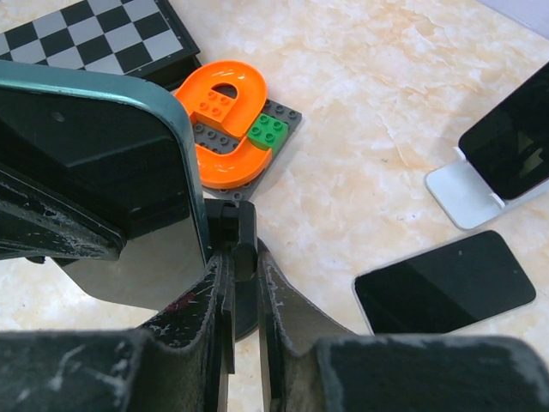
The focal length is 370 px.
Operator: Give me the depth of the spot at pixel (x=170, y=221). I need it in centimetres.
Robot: Relative to the camera, the spot at pixel (x=170, y=221) sits at a depth of 11.5 centimetres.
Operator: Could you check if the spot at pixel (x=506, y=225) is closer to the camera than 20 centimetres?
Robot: No.
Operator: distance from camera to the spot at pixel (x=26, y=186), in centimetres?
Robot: Seen from the camera, the spot at pixel (x=26, y=186) lies at a depth of 10.0 centimetres.
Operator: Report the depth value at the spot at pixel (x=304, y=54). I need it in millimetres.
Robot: The range from the camera to the spot at pixel (x=304, y=54) is 455 millimetres.
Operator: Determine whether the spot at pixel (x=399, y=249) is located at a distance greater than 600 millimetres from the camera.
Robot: No.
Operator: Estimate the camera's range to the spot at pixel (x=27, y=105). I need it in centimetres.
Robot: The estimated depth of the spot at pixel (x=27, y=105) from the camera is 7.7 centimetres.
